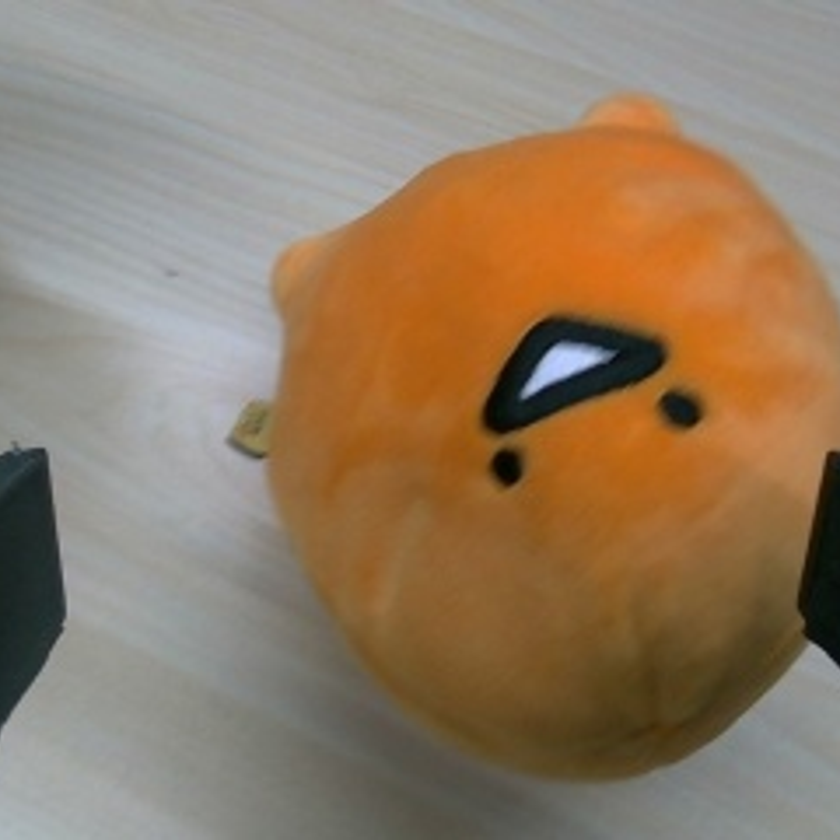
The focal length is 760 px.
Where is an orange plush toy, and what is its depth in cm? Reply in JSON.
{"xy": [568, 400], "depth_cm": 11.4}
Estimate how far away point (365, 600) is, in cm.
13.9
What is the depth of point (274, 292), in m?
0.205
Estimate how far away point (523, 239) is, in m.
0.127
